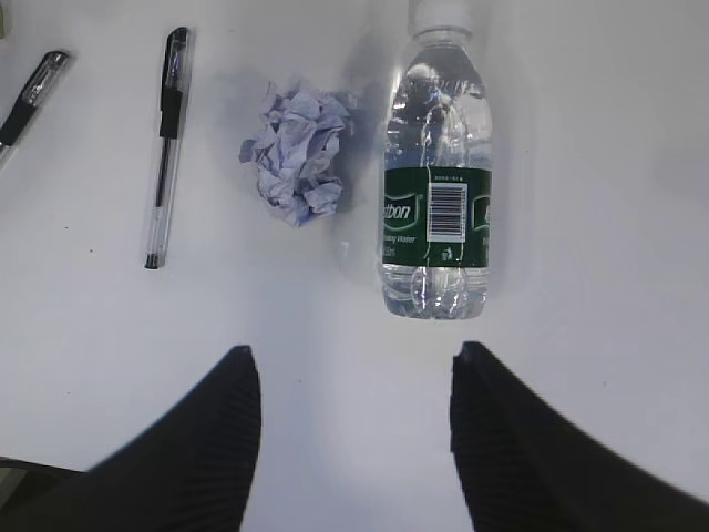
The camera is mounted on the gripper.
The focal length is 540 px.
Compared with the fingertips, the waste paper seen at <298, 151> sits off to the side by 2.5 cm to the left.
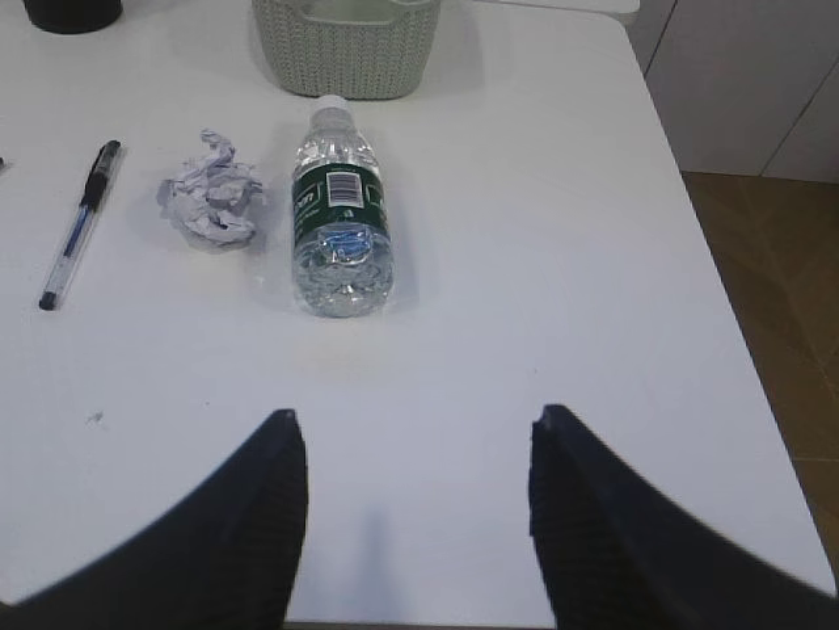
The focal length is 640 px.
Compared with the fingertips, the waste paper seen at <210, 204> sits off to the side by 12.4 cm to the left.
